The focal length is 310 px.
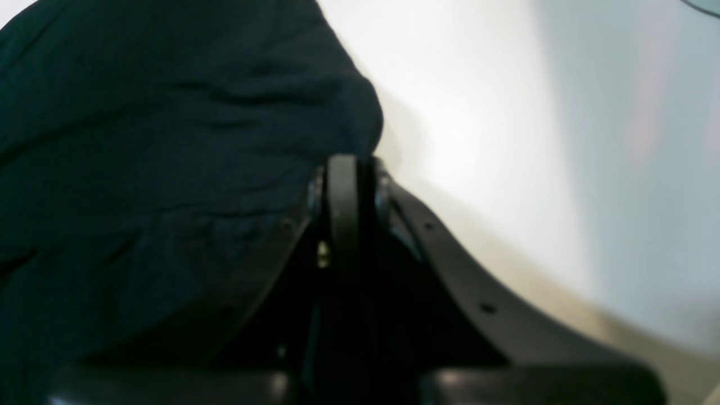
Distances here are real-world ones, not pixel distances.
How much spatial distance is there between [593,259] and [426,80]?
0.091m

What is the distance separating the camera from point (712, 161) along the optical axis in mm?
112

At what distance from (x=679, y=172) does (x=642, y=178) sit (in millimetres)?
14

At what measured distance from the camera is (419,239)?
0.076 meters

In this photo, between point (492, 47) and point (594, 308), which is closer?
point (594, 308)

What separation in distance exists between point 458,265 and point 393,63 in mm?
97

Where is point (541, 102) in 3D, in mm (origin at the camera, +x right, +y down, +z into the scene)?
(72, -40, 122)

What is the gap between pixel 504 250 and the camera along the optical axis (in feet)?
0.354

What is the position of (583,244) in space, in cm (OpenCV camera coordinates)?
(7.8, 1.5, 10.7)

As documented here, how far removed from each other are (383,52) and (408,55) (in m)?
0.011

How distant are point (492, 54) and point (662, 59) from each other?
0.225 feet

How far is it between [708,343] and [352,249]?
0.119 m

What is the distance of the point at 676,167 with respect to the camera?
112mm

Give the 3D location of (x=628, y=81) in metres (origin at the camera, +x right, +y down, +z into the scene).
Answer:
(0.107, -0.049, 0.122)

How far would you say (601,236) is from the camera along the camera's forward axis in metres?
0.107

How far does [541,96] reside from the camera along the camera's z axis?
123 millimetres

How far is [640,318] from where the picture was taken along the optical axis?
3.92 inches

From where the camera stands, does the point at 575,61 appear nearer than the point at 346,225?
No

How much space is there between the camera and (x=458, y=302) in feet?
0.187

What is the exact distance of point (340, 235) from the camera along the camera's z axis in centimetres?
9.9
